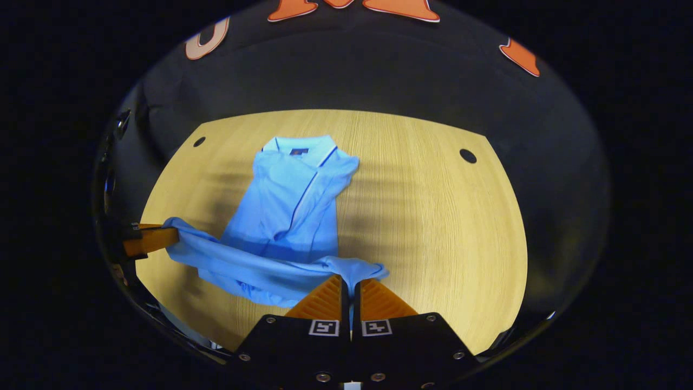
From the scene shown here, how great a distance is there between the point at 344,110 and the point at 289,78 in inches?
8.08

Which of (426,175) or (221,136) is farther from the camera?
(221,136)

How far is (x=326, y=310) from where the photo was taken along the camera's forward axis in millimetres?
85

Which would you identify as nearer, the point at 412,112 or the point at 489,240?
the point at 489,240

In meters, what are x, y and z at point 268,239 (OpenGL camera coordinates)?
(-0.126, -0.071, -0.251)

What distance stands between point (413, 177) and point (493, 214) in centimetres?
20.7

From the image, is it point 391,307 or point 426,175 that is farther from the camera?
point 426,175

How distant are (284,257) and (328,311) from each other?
0.175 metres

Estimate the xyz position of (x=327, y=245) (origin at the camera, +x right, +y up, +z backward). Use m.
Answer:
(-0.030, -0.078, -0.253)

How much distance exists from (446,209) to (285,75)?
0.536 m

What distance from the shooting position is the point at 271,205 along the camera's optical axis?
28.2 cm

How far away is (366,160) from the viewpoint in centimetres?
35.6

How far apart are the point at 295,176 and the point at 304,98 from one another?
1.017 ft

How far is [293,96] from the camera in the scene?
41.4cm

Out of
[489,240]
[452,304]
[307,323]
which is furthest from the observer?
[489,240]

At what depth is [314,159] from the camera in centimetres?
34.6

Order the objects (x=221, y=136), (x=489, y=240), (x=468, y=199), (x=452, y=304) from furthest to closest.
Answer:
(x=221, y=136), (x=468, y=199), (x=489, y=240), (x=452, y=304)

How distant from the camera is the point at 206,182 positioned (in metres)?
0.323

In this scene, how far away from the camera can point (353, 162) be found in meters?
0.323

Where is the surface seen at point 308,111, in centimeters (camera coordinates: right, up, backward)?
(-12.4, 31.7, -47.8)

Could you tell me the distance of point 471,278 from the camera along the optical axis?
0.211 metres

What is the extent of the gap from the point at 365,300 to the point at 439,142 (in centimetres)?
45.7

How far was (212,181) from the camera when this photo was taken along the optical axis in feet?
1.065
